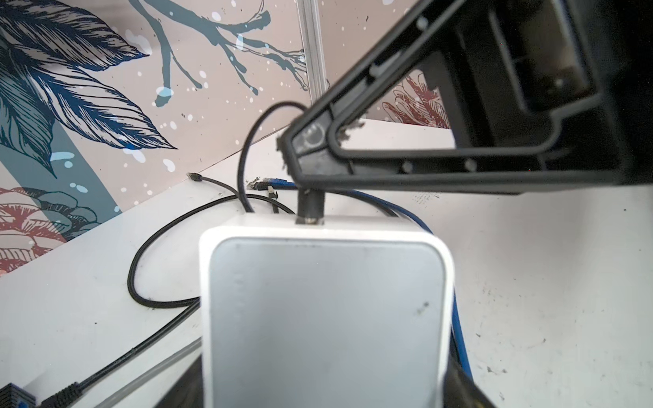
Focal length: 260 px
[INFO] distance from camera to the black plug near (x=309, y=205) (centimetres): 7.9
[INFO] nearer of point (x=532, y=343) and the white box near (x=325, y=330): white box near (x=325, y=330)
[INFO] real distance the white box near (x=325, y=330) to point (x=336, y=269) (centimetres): 1.6
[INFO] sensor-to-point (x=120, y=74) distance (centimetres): 45.1
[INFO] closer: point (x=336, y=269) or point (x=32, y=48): point (x=336, y=269)
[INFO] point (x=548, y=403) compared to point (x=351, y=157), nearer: point (x=351, y=157)
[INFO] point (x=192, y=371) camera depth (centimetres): 7.7
